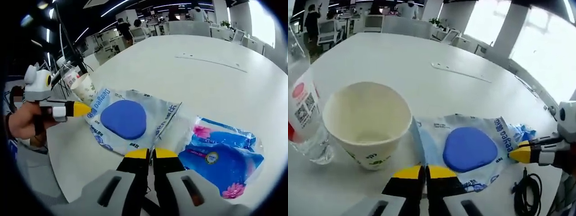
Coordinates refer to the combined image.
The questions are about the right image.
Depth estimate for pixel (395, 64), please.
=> 32.2cm
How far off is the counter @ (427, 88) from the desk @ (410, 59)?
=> 16.8cm
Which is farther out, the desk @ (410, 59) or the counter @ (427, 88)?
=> The desk
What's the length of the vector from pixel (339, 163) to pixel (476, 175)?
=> 18.5cm
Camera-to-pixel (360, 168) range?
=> 10.6cm
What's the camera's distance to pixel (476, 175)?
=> 13.9cm
